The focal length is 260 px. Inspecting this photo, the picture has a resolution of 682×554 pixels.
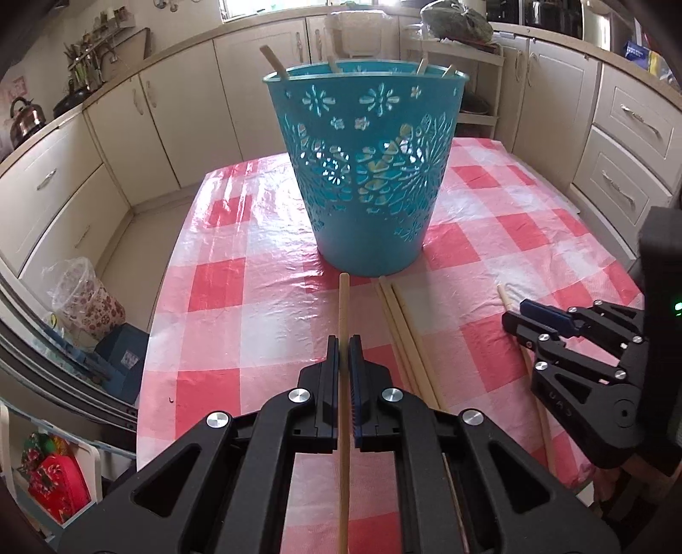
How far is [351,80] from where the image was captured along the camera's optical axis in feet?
0.309

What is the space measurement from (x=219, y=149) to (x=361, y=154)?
1.168 metres

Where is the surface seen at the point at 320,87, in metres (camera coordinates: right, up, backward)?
(-0.009, 0.090, -0.100)

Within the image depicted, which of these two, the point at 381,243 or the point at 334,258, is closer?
the point at 381,243

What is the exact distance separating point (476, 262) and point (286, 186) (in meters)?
0.241

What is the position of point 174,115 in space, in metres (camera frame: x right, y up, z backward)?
(-0.723, 0.707, -0.819)

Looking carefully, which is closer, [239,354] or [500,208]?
[239,354]

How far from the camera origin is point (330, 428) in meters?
0.067

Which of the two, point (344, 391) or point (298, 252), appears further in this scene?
point (298, 252)

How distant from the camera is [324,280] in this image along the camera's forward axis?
0.726ft

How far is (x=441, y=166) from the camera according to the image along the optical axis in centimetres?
15.2

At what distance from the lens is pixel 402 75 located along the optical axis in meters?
0.092

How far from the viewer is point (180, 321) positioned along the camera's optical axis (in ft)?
0.648

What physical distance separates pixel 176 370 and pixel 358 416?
0.168 m

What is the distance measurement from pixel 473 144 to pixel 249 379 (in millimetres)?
474

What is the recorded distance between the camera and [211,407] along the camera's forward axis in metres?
0.152

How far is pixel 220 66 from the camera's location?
71.1cm

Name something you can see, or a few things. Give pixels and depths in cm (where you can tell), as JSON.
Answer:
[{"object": "plastic-covered container", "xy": [85, 298]}, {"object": "long wooden chopstick", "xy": [344, 307], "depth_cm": 14.2}, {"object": "teal cut-out bucket", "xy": [366, 170], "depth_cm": 13.7}, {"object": "red-and-white checked table", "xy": [238, 298], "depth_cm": 21.3}, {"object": "kettle", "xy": [25, 119]}]
